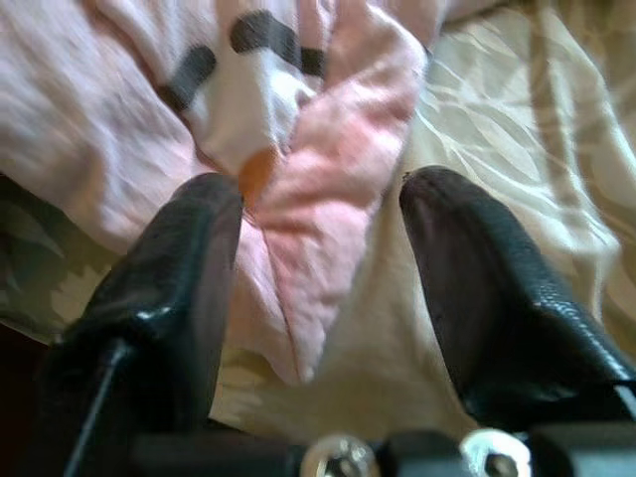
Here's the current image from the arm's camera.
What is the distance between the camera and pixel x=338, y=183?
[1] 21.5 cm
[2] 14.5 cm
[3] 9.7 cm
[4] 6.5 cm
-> 2
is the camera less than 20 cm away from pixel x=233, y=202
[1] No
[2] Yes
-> 2
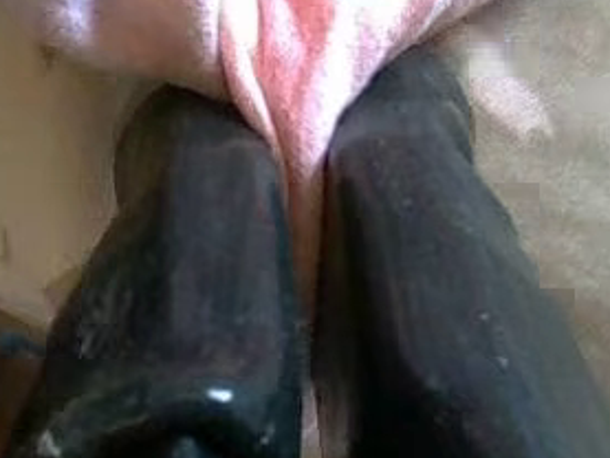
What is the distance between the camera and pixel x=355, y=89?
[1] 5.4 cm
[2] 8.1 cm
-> 2
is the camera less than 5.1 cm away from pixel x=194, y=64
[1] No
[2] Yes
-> 1
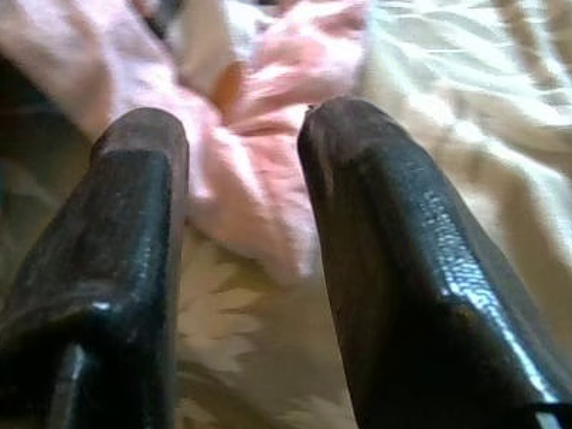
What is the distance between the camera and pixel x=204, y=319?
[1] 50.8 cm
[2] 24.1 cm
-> 2
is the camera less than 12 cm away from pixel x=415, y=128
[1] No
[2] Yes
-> 1
